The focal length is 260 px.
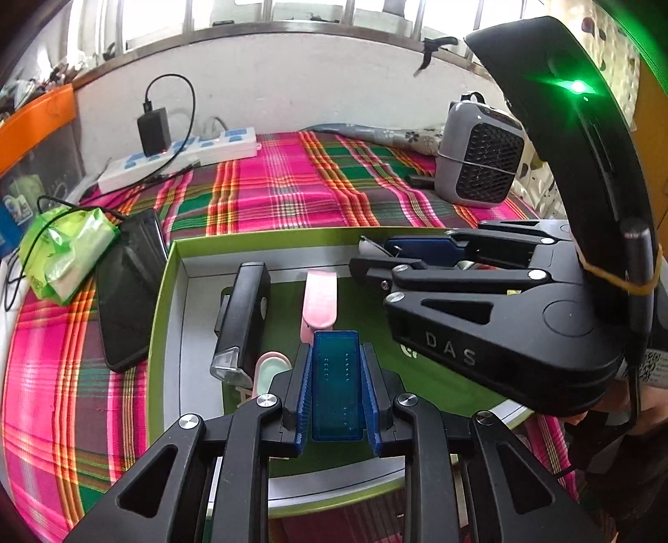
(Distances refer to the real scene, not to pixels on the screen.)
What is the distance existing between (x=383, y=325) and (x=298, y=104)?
41.2cm

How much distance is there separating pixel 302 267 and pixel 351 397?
9.6 cm

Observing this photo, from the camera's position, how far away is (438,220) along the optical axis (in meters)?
0.252

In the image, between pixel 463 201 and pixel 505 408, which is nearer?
pixel 505 408

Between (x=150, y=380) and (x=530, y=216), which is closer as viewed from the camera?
(x=150, y=380)

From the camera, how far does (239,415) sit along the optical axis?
0.068 meters

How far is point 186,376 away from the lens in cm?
11.6

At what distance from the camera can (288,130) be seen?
0.402 m

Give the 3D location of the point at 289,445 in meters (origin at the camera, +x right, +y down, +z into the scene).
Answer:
(-0.012, 0.046, 0.062)

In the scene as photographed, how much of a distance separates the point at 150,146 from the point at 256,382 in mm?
355

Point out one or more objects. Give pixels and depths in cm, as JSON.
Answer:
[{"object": "grey heater", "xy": [480, 155], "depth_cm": 22.3}, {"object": "green box", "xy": [171, 267], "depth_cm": 12.6}, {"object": "black bike-light-like bar", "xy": [244, 313], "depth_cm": 11.8}, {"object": "pink clip", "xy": [320, 299], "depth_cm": 13.5}, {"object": "teal plastic block", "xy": [336, 389], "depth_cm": 10.3}]

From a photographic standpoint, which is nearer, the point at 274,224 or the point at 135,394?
the point at 135,394

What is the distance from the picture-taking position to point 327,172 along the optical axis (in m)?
0.293

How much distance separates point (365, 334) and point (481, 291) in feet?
0.272

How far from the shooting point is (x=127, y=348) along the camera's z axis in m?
0.121

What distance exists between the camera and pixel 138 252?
169mm

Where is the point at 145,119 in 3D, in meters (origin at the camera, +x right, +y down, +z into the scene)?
(-0.250, -0.219, 0.219)

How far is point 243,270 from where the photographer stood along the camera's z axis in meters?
0.137
